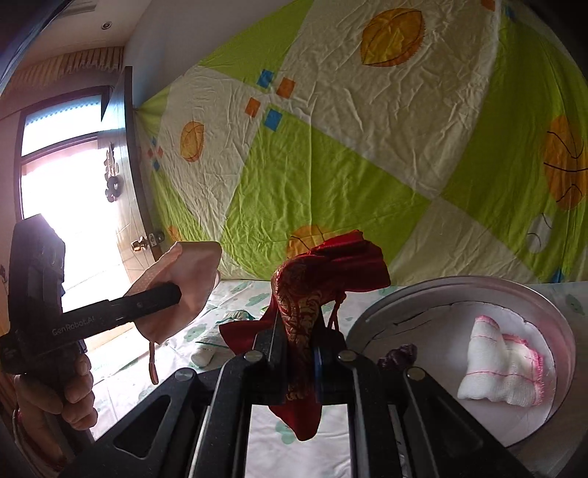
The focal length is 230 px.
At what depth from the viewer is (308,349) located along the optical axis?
89 millimetres

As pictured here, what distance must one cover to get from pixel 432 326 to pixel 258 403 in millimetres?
297

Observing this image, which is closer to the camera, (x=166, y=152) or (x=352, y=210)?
(x=352, y=210)

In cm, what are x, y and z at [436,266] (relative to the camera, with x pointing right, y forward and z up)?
(26.1, 36.6, -2.6)

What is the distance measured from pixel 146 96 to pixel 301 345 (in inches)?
42.73

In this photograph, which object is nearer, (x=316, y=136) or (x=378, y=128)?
(x=378, y=128)

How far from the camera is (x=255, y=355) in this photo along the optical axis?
7.7 cm

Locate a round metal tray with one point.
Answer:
(566, 331)

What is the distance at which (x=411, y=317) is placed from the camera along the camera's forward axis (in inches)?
11.84

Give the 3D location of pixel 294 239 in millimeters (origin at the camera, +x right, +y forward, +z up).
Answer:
(-5, 479, 29)

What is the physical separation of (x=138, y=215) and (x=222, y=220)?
53.1 centimetres

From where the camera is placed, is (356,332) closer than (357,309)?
Yes

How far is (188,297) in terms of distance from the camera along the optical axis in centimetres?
16.8

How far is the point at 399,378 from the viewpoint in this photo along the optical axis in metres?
0.067

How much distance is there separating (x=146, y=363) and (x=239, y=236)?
382 mm

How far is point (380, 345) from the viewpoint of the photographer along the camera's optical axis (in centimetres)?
27.1

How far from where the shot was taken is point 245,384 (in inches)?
2.51

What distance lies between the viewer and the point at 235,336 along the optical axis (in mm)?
124
